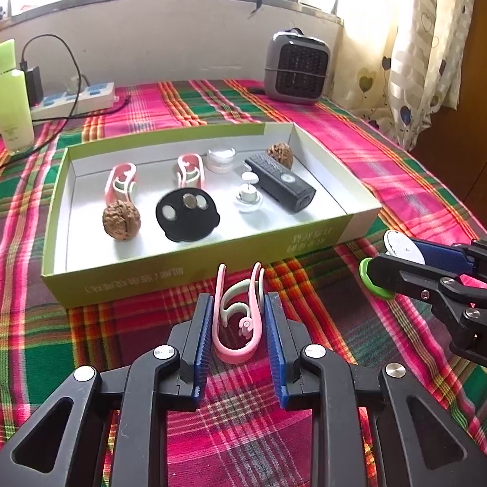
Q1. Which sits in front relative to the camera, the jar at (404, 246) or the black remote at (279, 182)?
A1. the jar

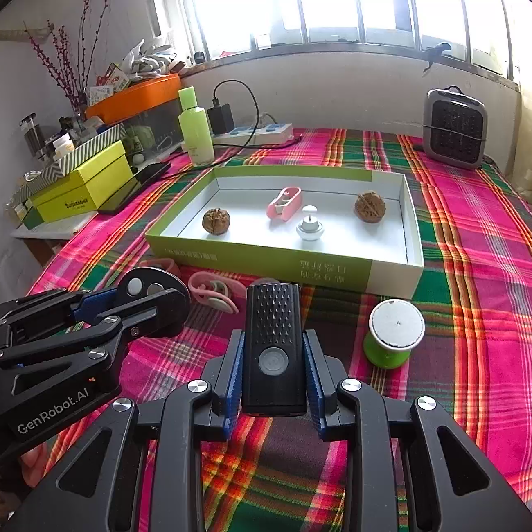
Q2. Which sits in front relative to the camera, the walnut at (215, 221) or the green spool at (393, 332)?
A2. the green spool

